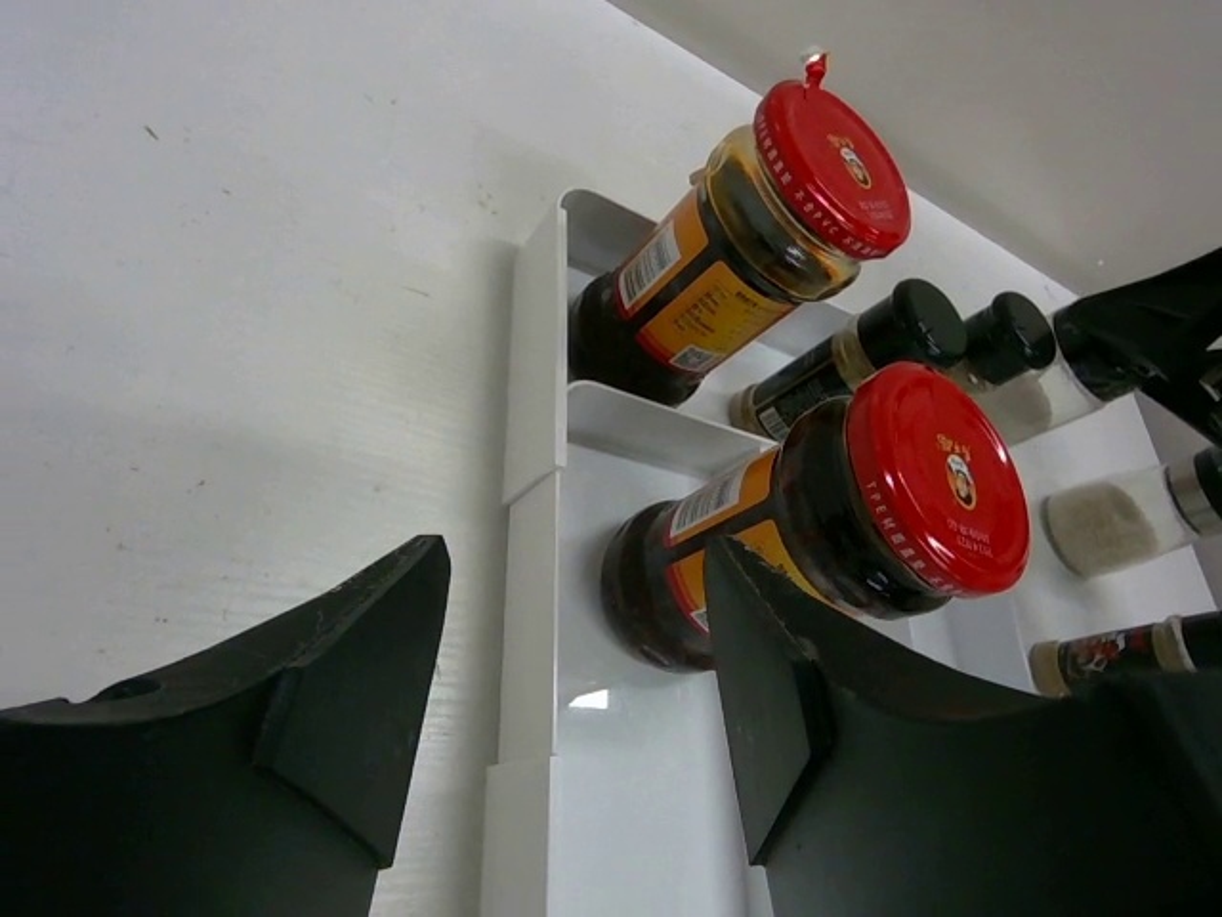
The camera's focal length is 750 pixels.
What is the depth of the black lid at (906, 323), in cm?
30.7
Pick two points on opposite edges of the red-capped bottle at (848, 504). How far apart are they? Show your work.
Real size ≈ 13.9 cm
Opposite edges: (602, 573), (1010, 460)
Apparent size = √((1010 - 602)² + (573 - 460)²) = 423 px
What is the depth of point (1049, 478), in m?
0.541
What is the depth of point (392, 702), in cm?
11.4
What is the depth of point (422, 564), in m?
0.133
